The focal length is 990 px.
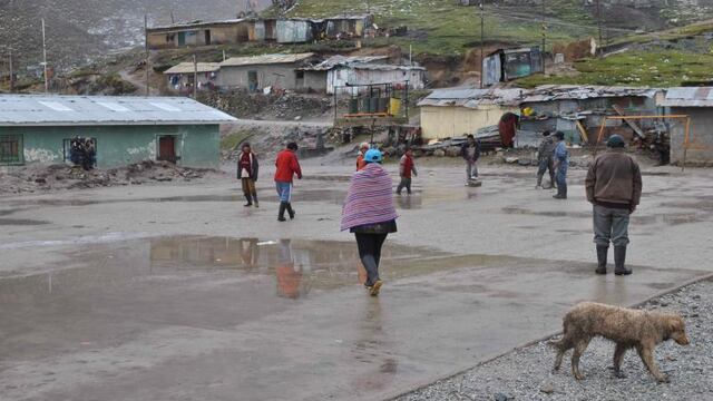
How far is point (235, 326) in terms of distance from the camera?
9141 millimetres

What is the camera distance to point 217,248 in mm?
15141

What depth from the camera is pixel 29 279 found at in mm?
12250

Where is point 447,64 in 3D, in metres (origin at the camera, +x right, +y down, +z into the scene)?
(7.06, -10.61, 76.81)

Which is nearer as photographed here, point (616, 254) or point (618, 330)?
point (618, 330)

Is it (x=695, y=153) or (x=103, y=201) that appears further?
(x=695, y=153)

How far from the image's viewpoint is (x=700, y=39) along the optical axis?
72.0m

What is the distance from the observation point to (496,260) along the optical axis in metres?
13.4

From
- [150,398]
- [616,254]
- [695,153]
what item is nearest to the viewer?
[150,398]

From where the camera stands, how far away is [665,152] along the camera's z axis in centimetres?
3766

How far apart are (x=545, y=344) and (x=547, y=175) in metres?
25.2

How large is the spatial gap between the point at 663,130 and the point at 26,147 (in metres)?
23.7

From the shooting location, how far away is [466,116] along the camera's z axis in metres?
46.4

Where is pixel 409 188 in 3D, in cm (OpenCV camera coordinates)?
(139, -31, 2591)

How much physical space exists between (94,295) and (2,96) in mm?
26338

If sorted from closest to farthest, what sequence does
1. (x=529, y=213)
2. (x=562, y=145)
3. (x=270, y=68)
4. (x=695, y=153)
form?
(x=529, y=213) → (x=562, y=145) → (x=695, y=153) → (x=270, y=68)

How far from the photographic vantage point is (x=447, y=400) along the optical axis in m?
6.77

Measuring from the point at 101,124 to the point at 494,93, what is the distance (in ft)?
62.9

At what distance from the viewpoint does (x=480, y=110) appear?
45.8 metres

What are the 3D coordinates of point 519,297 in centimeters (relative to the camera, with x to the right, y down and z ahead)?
(173, 103, 1048)

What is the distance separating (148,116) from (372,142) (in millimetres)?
14577

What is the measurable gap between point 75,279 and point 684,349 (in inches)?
290

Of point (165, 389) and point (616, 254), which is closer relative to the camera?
point (165, 389)
